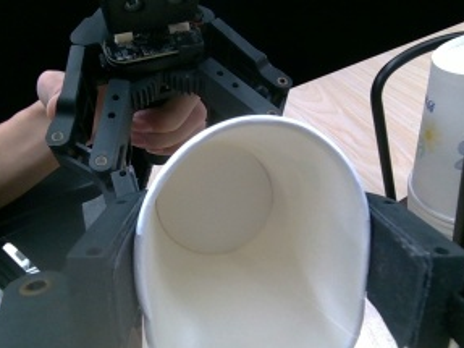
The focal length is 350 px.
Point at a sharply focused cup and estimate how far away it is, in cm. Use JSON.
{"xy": [251, 253], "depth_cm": 14.3}
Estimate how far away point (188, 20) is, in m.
0.175
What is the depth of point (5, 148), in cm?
32.4
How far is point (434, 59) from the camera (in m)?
0.171
